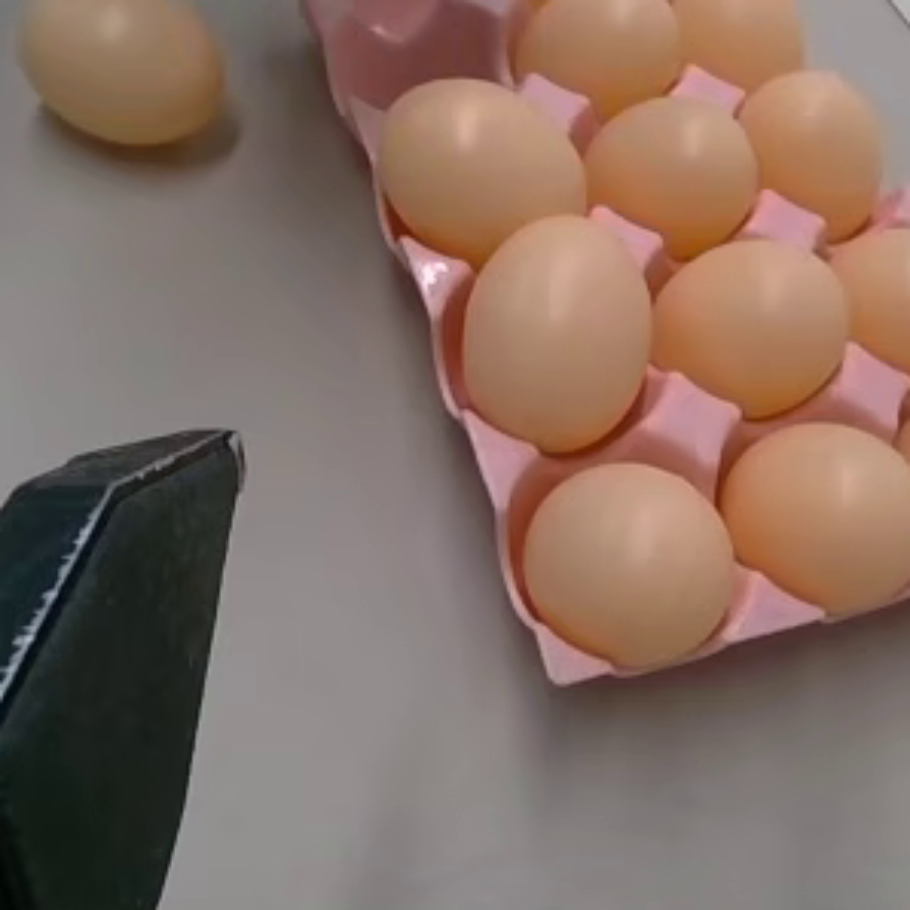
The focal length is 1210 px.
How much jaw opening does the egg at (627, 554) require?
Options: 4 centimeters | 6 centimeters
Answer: 4 centimeters
